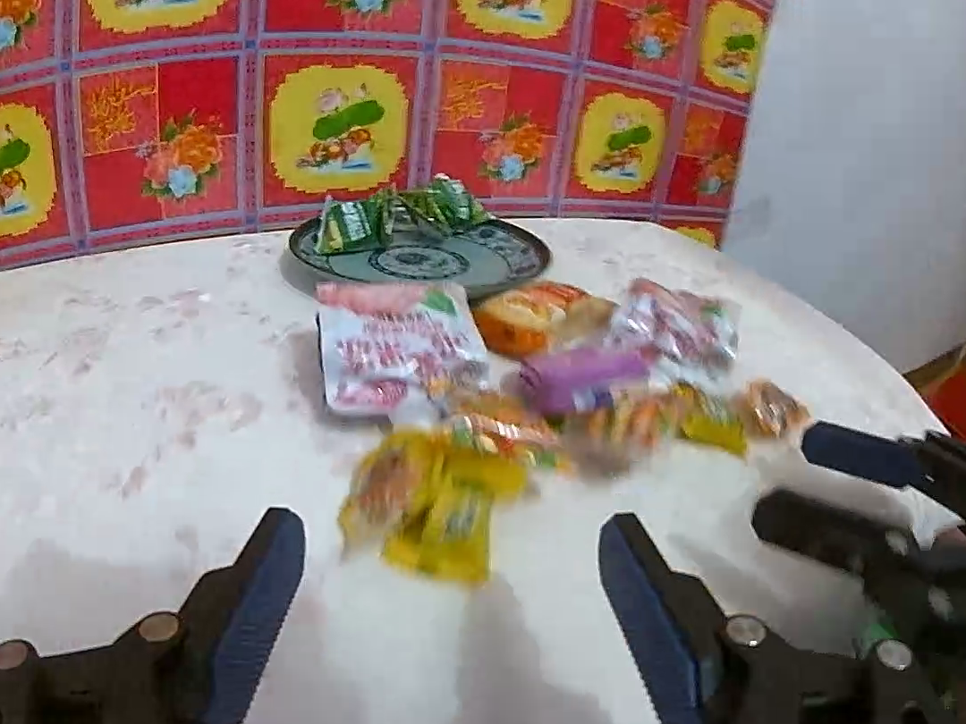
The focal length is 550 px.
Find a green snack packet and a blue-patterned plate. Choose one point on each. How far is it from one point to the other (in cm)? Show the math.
Green snack packet: at (458, 203), depth ≈ 39.2 cm
Blue-patterned plate: at (497, 256), depth ≈ 38.5 cm
Gap in the image plane ≈ 5.0 cm
Depth gap = 39.2 − 38.5 = 0.7 cm
Total distance = √(gap in the image plane² + depth gap²) = √(5.0² + 0.7²) = 5.0 cm
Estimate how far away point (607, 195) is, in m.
0.55
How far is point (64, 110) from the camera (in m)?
0.30
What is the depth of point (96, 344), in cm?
25.2
